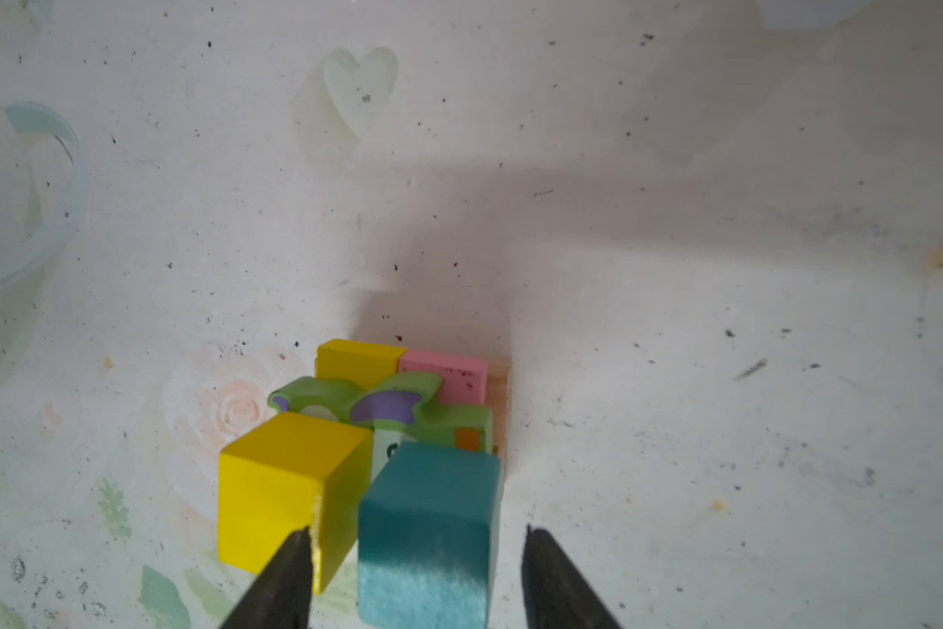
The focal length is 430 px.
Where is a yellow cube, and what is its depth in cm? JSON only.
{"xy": [363, 363], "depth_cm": 14.6}
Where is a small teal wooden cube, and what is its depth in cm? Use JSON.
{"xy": [427, 514], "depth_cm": 9.2}
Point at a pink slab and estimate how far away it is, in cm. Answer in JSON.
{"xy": [465, 371], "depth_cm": 13.6}
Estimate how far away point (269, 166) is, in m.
0.20
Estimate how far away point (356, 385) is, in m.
0.14
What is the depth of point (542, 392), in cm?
17.3
